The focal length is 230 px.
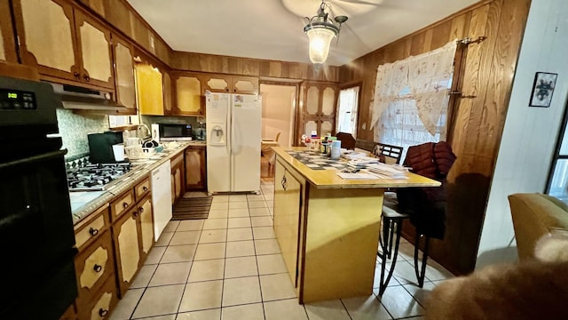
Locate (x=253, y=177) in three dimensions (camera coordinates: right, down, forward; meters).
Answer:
(-0.53, 0.30, 4.03)

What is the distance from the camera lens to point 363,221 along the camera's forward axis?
1.66 m

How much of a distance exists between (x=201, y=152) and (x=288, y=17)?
2469 millimetres

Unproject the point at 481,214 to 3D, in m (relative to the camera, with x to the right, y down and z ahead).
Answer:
(1.63, 0.45, 1.94)

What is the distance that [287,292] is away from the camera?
181 centimetres

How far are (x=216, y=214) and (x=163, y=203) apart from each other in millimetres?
840

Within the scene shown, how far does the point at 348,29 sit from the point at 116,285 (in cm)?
319

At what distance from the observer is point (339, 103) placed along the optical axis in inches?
182

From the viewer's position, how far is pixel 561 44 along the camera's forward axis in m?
1.78

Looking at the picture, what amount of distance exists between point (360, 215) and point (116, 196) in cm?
162

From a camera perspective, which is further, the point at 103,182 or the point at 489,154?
the point at 489,154

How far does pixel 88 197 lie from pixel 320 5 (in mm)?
2213

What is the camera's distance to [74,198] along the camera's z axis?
1.27m

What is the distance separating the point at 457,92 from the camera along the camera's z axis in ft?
7.10

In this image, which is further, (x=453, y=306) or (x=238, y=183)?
(x=238, y=183)

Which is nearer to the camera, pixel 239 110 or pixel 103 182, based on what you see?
pixel 103 182

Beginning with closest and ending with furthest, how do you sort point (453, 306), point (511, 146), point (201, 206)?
point (453, 306)
point (511, 146)
point (201, 206)

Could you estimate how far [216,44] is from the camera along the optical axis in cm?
349

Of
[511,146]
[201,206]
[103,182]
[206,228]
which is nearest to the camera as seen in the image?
[103,182]

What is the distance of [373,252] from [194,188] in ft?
10.4

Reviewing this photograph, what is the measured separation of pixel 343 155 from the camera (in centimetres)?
244

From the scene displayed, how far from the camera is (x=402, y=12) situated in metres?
2.24

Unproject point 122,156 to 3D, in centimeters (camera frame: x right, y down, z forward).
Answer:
(-150, -4, 217)
